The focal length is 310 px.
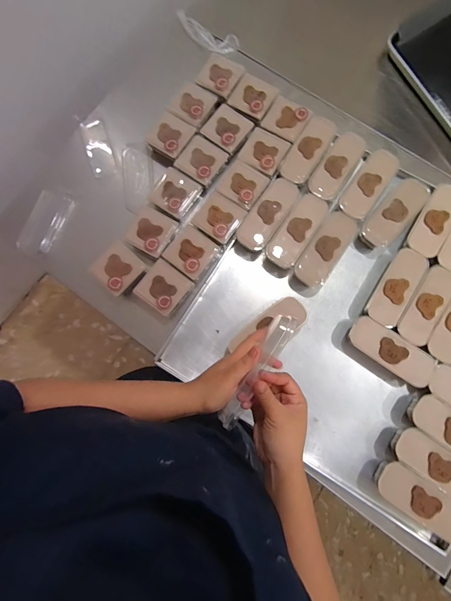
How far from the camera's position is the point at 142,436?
0.836ft

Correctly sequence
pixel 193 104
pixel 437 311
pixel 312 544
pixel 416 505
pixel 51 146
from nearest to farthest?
pixel 312 544 → pixel 416 505 → pixel 437 311 → pixel 193 104 → pixel 51 146

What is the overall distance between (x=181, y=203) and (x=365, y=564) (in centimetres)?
138.0

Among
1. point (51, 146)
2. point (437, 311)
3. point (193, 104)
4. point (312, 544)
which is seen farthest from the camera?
point (51, 146)

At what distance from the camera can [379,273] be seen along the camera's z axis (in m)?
0.627

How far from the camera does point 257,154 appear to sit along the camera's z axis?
2.113 feet

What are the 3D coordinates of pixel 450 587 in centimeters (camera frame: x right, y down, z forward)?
(38.1, 48.5, 52.8)

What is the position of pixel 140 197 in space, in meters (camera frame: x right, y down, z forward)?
(-0.183, -0.222, 0.675)

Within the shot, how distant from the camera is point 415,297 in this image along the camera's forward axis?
583 millimetres

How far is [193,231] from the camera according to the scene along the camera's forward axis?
61.9 cm

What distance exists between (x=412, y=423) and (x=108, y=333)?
1.134m

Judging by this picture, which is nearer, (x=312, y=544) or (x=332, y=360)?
(x=312, y=544)

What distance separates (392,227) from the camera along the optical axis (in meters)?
0.610

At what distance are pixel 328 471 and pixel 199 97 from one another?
79.5 cm

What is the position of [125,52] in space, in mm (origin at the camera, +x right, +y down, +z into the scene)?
(-349, -872, 1096)

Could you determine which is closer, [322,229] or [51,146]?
[322,229]

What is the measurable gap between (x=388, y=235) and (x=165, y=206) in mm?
445

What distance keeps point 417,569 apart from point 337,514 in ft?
1.003

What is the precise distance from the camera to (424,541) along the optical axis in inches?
21.25

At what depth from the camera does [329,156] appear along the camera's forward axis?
63.5cm

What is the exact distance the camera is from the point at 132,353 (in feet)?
4.216

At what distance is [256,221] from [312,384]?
1.106 feet

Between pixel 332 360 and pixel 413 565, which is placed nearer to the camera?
pixel 332 360
